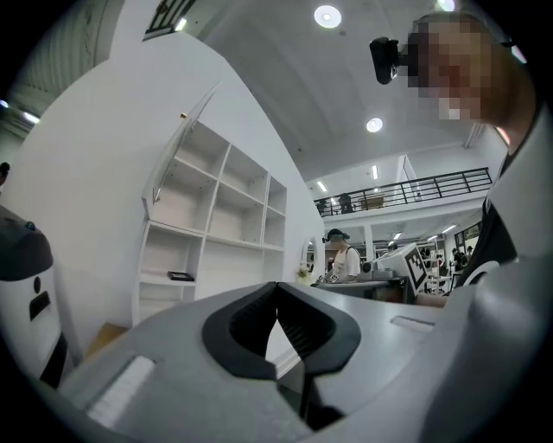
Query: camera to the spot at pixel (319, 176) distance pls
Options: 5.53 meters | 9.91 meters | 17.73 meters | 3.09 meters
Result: 5.53 meters
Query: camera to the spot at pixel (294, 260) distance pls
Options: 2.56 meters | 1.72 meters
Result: 1.72 meters
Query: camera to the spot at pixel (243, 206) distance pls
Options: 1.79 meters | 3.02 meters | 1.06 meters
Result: 1.06 meters
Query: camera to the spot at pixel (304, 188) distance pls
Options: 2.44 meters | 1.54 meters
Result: 2.44 meters
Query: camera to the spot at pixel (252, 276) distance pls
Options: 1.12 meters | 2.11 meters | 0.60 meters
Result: 1.12 meters
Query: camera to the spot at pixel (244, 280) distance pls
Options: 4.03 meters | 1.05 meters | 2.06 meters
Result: 1.05 meters
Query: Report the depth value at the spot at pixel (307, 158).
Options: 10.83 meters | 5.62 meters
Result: 5.62 meters
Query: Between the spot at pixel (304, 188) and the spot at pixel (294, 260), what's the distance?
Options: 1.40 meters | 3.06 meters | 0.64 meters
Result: 1.40 meters
